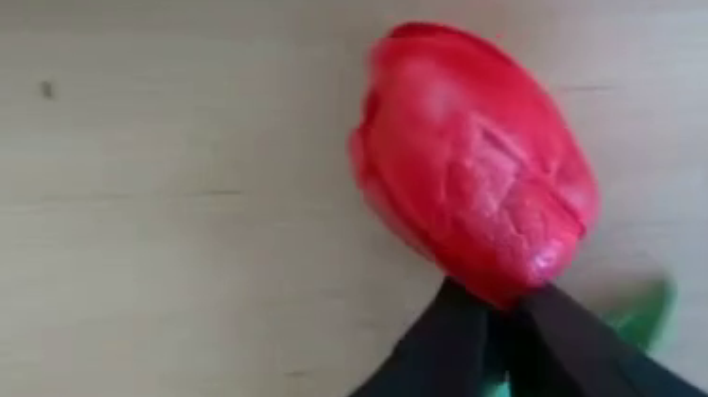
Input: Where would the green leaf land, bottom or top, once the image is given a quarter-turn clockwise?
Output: Bottom
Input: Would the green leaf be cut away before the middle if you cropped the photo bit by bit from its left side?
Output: No
